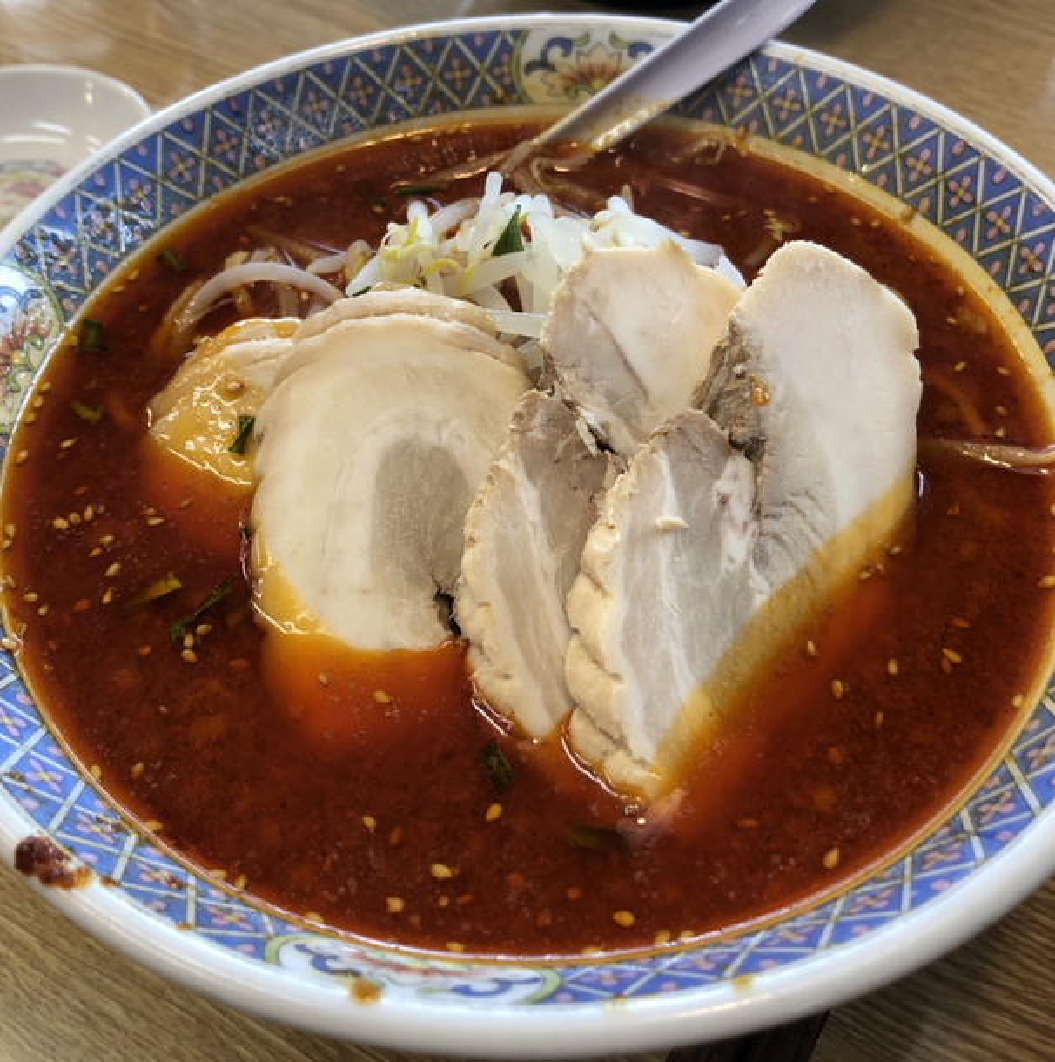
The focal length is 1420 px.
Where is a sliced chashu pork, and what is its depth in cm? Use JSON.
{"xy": [792, 537], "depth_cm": 26.0}
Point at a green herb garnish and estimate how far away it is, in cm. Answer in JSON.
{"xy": [199, 611], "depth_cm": 27.6}
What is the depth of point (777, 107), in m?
0.344
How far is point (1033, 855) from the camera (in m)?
0.214
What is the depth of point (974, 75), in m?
0.378
